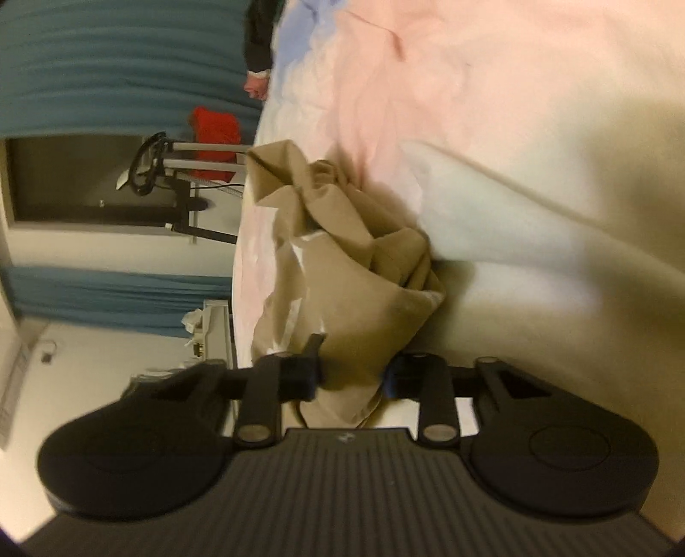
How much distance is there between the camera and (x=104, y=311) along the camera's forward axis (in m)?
1.641

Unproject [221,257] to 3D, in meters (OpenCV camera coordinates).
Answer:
(-0.804, -0.060, 1.919)

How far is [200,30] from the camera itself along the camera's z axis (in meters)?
1.074

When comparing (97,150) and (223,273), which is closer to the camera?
(97,150)

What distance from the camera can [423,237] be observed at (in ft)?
0.426

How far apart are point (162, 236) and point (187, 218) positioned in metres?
0.223

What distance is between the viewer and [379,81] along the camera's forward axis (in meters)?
0.166

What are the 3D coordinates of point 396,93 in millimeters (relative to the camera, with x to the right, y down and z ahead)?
(26, -92, 150)

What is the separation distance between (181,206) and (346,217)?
1.823 metres

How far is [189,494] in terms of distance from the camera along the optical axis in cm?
3.7

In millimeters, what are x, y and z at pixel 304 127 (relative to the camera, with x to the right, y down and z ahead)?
(-43, -140, 297)

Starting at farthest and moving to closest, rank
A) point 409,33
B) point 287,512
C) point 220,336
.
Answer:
point 220,336 > point 409,33 > point 287,512

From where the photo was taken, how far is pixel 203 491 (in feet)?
0.127

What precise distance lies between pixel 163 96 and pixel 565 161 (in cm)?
167.3

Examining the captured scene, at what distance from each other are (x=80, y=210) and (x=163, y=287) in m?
0.791

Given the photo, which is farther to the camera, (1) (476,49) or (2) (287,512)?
(1) (476,49)

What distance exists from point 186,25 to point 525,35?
1.646 meters

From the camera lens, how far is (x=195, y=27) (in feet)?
3.462

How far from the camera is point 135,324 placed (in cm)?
177.4

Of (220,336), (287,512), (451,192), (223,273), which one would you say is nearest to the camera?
(287,512)

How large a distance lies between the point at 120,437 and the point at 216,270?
6.829 feet

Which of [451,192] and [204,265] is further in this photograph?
[204,265]

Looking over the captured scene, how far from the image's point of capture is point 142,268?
1743 millimetres
